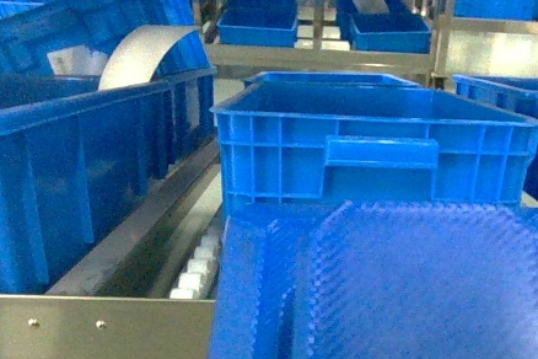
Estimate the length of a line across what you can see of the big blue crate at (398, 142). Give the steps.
True span ≈ 30.4 cm
Edge pixels: (221, 148), (537, 139)
Span in pixels = √((537 − 221)² + (148 − 139)²) = 316 px
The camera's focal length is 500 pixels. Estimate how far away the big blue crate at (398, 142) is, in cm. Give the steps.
Distance = focal length × true span / span in pixels = 500 × 30.4 / 316 = 48.1 cm
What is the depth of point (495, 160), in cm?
48.4
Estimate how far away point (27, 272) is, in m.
0.43
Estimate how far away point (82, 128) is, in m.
0.50
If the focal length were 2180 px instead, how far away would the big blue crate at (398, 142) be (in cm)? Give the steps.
Distance = focal length × true span / span in pixels = 2180 × 30.4 / 316 = 209.7 cm
